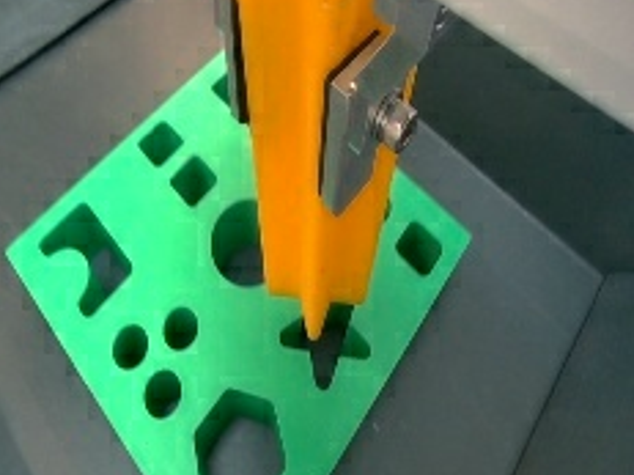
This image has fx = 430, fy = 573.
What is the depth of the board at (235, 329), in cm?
27.2
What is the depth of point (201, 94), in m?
0.349
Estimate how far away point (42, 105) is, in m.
0.411
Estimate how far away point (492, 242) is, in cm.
35.4
